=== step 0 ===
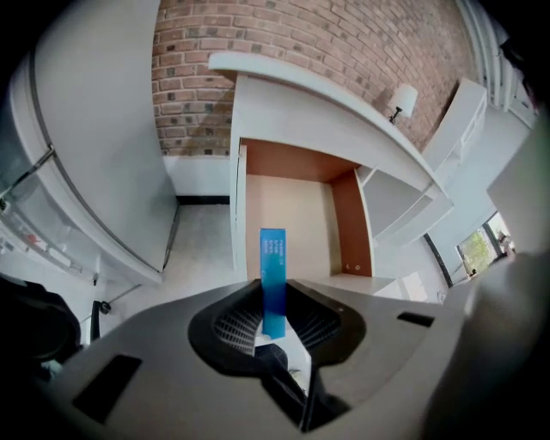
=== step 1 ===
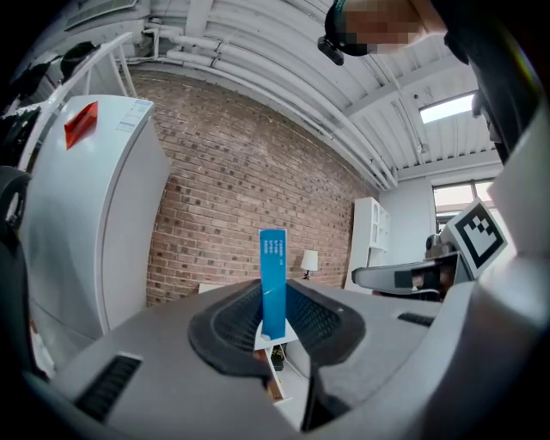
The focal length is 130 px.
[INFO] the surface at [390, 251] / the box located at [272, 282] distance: 3192 mm.
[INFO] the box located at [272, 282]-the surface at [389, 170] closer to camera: The box located at [272, 282].
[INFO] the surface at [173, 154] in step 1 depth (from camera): 773 mm.
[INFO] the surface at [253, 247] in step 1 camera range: 1057 mm.
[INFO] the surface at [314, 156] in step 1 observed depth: 1498 mm.
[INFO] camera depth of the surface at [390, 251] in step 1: 2096 mm.
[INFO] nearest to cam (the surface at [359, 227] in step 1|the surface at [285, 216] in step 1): The surface at [285, 216] in step 1.
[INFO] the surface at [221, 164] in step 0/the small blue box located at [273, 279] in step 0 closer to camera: The small blue box located at [273, 279] in step 0.
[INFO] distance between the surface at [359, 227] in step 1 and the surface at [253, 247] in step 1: 1490 mm.
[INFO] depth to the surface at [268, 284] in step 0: 100 mm.
